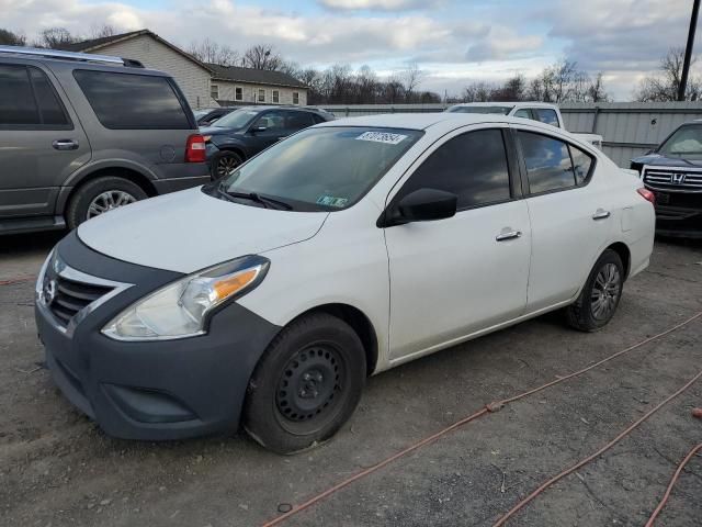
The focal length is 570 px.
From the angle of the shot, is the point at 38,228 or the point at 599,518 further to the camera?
the point at 38,228

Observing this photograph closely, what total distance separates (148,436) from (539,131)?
128 inches

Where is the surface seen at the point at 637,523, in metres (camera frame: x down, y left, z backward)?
(1.14, -1.26, -2.50)

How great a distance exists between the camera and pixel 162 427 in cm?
245

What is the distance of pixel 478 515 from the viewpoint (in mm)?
2508

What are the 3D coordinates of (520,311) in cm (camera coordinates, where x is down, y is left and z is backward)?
(32, -115, -388)

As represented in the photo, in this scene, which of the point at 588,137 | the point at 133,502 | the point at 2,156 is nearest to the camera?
the point at 133,502

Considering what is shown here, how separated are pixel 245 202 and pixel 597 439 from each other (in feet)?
7.82

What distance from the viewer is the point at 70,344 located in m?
2.52

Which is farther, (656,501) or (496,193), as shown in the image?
(496,193)

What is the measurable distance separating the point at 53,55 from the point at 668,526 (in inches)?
260

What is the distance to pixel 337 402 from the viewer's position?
2967 millimetres

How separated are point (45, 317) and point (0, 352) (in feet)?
4.45

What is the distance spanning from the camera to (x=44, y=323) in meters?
2.79

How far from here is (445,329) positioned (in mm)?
3395

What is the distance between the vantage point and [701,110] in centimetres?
1411

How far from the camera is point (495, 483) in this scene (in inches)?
108

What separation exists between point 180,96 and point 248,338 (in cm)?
508

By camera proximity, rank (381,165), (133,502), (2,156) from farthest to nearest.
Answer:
(2,156)
(381,165)
(133,502)

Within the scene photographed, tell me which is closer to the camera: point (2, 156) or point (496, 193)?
point (496, 193)

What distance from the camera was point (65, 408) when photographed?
3164mm

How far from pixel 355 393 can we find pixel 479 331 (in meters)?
1.05

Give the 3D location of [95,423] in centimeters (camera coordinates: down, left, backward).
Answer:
(78, 125, -280)
